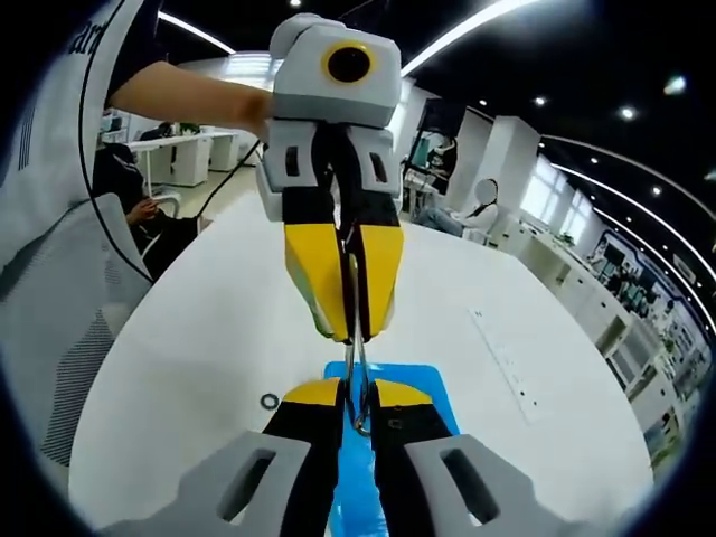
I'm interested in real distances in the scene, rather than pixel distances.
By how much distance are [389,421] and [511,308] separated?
1.932 ft

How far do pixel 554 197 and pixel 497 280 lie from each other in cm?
567.5

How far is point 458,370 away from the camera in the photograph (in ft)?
1.000

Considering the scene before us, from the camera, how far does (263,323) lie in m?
0.285

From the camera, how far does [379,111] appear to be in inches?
4.76

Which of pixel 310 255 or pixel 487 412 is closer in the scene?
pixel 310 255

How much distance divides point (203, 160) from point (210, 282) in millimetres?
3458

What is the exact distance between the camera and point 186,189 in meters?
2.449

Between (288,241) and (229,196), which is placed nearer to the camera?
(288,241)

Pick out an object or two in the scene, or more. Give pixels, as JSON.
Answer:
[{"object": "tweezers", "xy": [357, 363]}]

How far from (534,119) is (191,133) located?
18.724 feet

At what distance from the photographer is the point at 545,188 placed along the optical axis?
3.907m

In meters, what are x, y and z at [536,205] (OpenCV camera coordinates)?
(3.987, -1.553, 4.102)

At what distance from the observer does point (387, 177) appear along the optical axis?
0.388 ft

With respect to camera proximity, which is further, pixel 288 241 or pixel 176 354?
pixel 176 354

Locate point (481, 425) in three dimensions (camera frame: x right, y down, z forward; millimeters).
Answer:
(156, 194, 228)

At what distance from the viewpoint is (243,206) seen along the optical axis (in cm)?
57.8

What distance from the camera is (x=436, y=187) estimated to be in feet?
7.754
